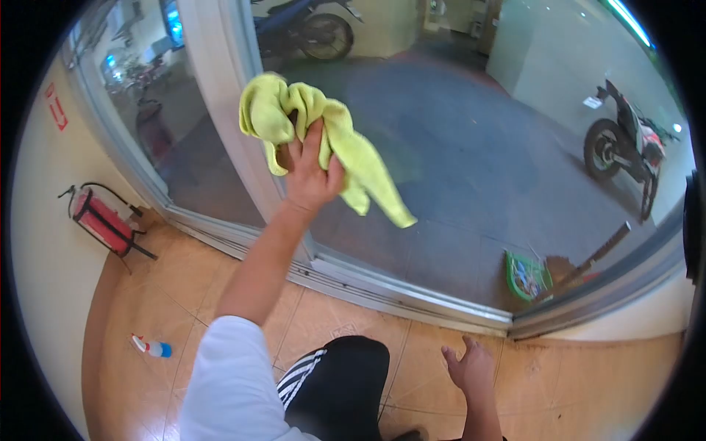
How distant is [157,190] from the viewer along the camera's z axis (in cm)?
88.5

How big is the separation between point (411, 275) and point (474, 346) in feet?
1.527

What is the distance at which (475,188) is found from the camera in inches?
43.15

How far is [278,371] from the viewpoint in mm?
617

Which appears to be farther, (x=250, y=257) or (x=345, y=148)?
(x=250, y=257)

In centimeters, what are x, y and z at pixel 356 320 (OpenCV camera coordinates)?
(-0.2, 32.4, 73.8)

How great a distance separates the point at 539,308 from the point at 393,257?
2.347ft

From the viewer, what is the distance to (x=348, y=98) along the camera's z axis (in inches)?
63.69

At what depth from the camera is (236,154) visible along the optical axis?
0.372 m

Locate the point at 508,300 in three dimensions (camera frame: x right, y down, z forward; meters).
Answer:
(0.625, 0.303, 0.750)

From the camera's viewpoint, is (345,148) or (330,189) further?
(330,189)

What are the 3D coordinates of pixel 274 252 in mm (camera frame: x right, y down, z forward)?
(-129, 39, 335)

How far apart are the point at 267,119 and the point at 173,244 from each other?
3.905 feet

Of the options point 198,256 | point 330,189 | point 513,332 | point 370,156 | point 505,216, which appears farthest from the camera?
point 505,216

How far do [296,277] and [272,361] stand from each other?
1.089ft

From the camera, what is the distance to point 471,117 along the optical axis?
149.8 cm

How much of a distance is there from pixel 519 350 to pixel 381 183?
94.1 cm

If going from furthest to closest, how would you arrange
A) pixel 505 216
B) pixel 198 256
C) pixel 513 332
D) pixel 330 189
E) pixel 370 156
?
pixel 505 216
pixel 198 256
pixel 513 332
pixel 330 189
pixel 370 156

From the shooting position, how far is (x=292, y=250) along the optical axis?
344 millimetres

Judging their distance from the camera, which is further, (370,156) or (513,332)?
(513,332)

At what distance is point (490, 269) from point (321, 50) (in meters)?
2.309

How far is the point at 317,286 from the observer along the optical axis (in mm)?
799

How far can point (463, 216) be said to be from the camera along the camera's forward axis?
0.975 m
